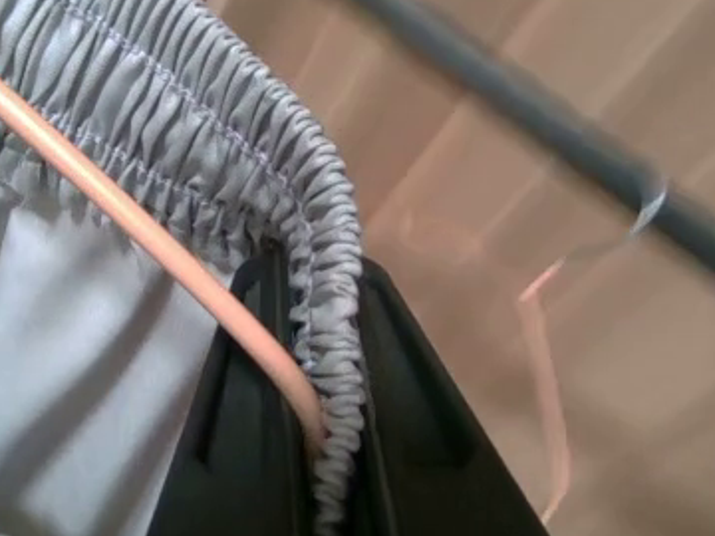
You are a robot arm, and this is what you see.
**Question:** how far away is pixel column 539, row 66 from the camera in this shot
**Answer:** Approx. 51.0 centimeters.

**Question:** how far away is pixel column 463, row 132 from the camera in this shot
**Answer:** Approx. 54.5 centimeters.

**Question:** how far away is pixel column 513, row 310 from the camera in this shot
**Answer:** Approx. 59.8 centimeters.

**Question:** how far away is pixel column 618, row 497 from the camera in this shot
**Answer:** Approx. 63.9 centimeters.

